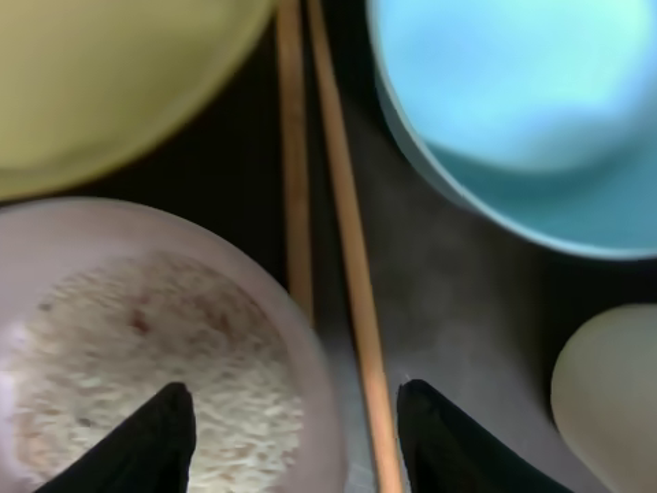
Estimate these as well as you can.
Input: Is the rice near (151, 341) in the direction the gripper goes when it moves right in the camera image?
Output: no
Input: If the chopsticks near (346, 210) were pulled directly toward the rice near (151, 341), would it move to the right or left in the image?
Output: left
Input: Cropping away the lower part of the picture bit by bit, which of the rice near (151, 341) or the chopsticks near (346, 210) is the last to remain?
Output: the chopsticks
